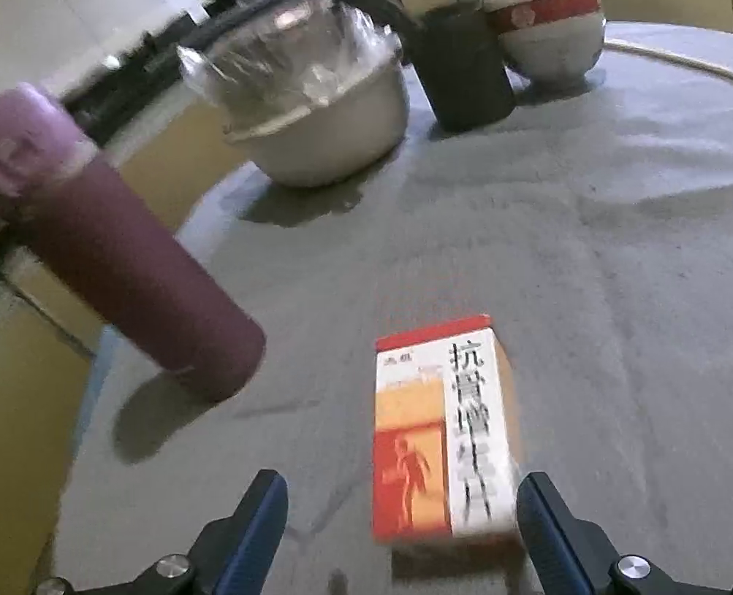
Operator: Estimate the camera's range to the black cup. I need it in millimetres.
Robot: 327 mm
Operator: Locate the purple thermos with one point.
Robot: (113, 246)
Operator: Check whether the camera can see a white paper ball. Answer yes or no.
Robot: no
Operator: Estimate the distance from the camera to the surface at (343, 271). I need it in millimetres.
Robot: 299 mm
Operator: Checking: how far is the surface at (728, 564) from my camera right now? I need it in millimetres.
Robot: 99 mm
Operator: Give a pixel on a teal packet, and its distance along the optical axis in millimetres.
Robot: teal packet not found
